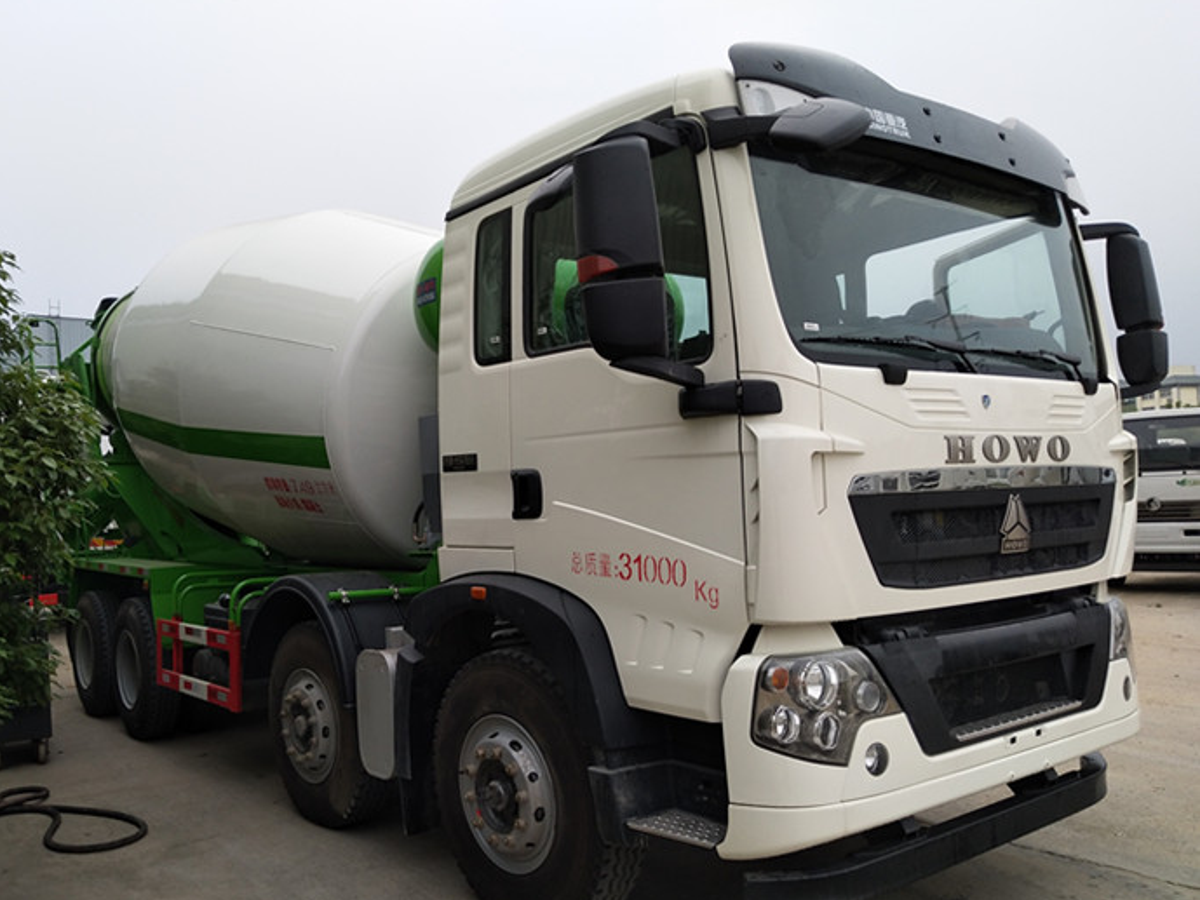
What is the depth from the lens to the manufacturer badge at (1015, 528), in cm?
348.3
